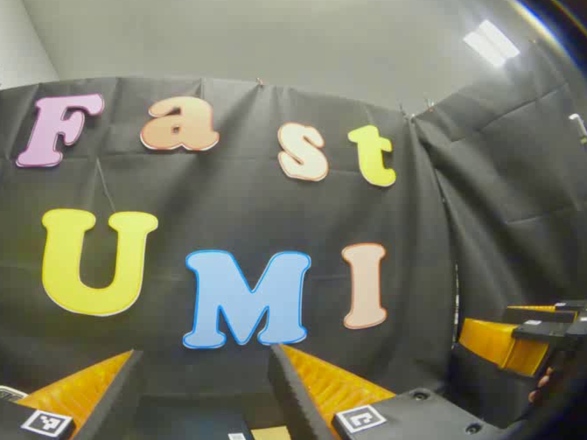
| depth order pixel x=145, y=107 vs pixel x=182, y=55 - farther | pixel x=182, y=55 |
| depth order pixel x=285, y=340 vs pixel x=211, y=28 - farther | pixel x=211, y=28 |
| depth order pixel x=259, y=382 vs pixel x=349, y=166 - farther | pixel x=349, y=166 |
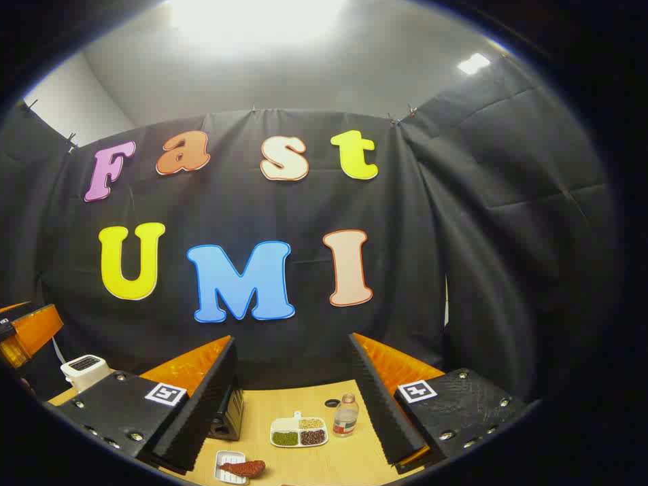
| depth order pixel x=249, y=201 vs pixel x=330, y=147 - farther | pixel x=330, y=147 |
| depth order pixel x=200, y=219 vs pixel x=389, y=230 - farther | pixel x=389, y=230 |
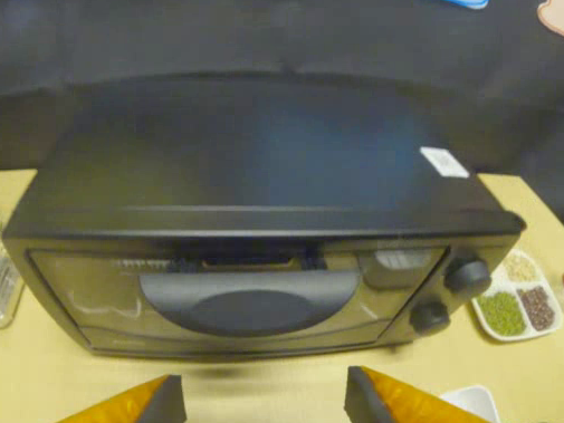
| depth order pixel x=278, y=270 vs pixel x=29, y=50 - farther | pixel x=29, y=50 |
| depth order pixel x=225, y=269 vs pixel x=21, y=392 - farther | pixel x=21, y=392 |
